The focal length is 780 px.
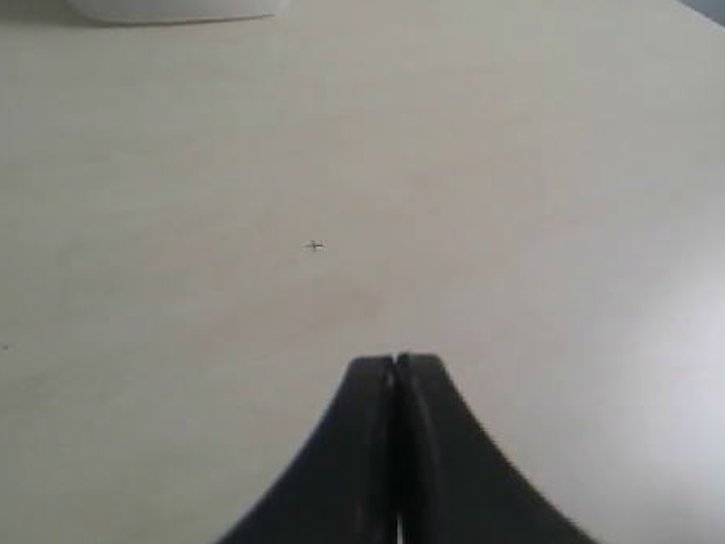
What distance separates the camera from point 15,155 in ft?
1.384

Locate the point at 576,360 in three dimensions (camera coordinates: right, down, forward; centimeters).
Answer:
(11.1, 4.6, 40.9)

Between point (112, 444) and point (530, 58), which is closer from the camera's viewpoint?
point (112, 444)

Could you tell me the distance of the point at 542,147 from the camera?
57.9 centimetres

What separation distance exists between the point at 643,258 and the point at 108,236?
0.323 m

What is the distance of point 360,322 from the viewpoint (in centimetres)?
39.1

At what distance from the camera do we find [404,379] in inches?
4.24

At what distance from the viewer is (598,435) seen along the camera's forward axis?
37.4 cm

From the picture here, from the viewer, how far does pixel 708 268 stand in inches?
20.01

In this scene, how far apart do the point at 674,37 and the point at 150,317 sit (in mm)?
722

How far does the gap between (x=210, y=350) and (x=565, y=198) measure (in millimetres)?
285

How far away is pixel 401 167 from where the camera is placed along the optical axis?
1.668 feet

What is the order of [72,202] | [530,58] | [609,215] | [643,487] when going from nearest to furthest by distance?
[643,487] → [72,202] → [609,215] → [530,58]

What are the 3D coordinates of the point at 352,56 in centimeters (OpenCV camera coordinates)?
(-0.8, -17.3, 61.6)

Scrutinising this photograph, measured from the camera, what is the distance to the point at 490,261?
0.455 m

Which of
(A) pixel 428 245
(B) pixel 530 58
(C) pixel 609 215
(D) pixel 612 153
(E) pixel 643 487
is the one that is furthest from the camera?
(B) pixel 530 58

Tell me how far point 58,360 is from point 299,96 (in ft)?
0.911

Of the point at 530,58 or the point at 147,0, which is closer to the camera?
the point at 147,0

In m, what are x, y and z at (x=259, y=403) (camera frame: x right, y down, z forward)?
(-0.043, 0.055, 0.340)

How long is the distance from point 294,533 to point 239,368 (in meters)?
0.282

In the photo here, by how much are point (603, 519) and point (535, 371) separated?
0.079 meters

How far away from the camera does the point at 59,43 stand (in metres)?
0.518

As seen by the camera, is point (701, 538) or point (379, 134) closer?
point (701, 538)
